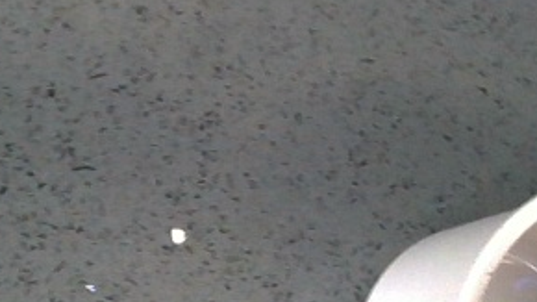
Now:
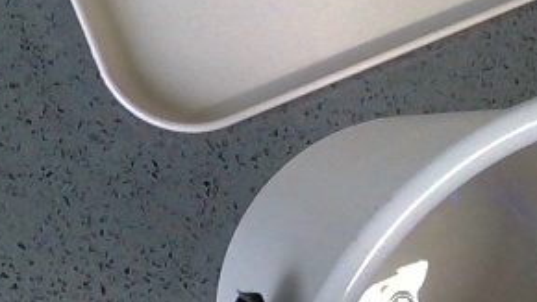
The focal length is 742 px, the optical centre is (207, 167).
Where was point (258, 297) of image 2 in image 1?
on the gripper
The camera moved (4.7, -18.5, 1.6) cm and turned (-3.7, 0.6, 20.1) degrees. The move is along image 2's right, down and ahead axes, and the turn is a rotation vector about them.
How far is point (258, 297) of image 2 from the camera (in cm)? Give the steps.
In image 1: it moves with the camera, so can't triangulate
Depth by eye: about 9.8 cm
